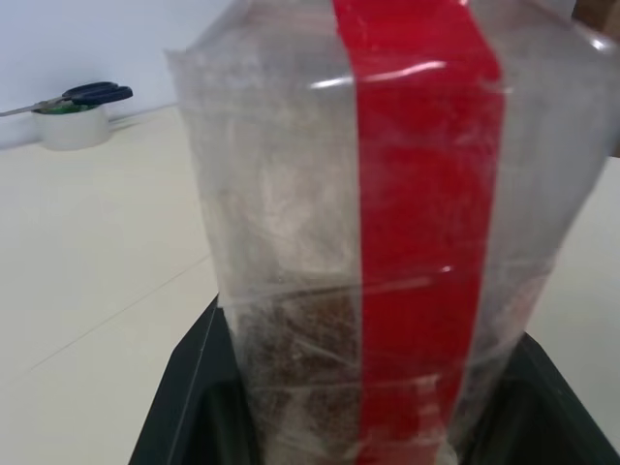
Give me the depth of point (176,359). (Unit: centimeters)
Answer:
6.9
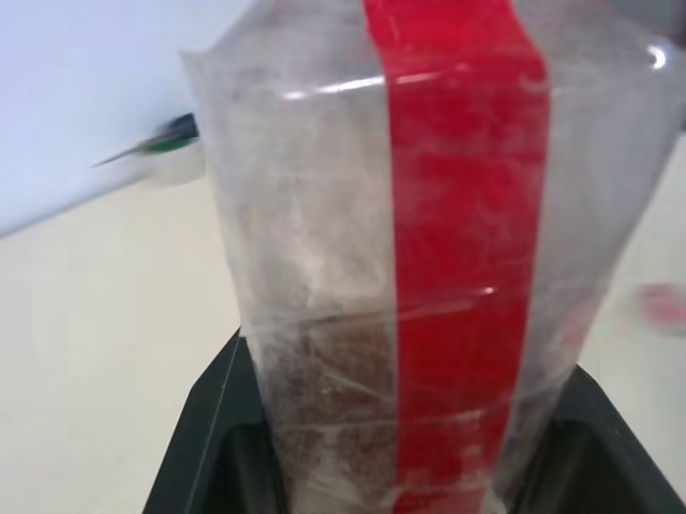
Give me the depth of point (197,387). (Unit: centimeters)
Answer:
6.9
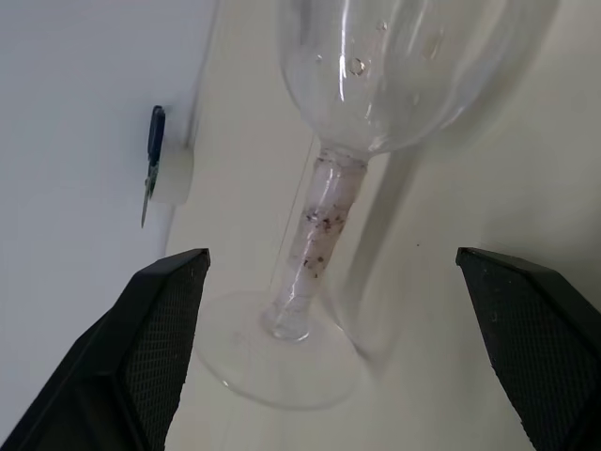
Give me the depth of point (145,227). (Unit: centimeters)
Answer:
57.9
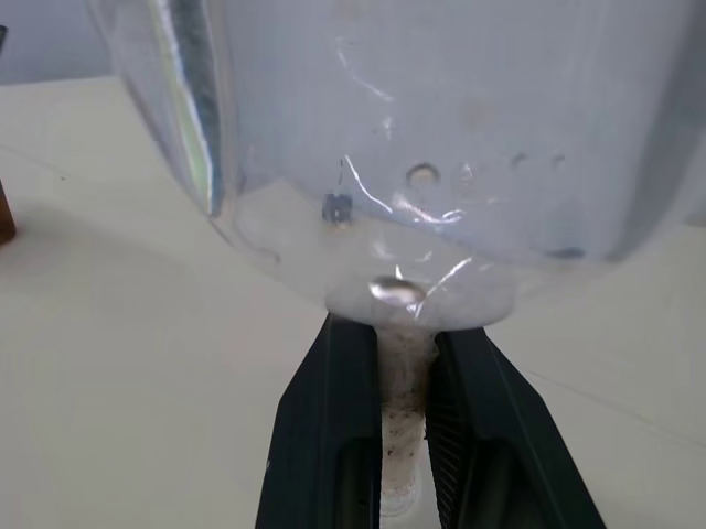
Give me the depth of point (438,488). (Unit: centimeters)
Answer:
7.2
